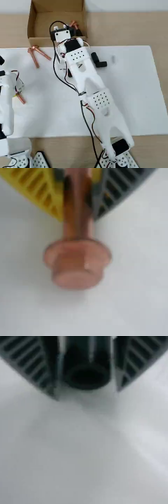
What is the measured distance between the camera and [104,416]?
12.4cm

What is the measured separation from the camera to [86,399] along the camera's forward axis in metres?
0.120

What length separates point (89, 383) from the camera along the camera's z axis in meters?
0.128

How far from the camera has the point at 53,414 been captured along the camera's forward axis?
0.126 m

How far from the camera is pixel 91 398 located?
120 mm

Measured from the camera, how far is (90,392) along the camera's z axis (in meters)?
0.119

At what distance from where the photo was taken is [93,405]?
0.399 feet

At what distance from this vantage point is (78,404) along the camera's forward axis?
0.122 meters
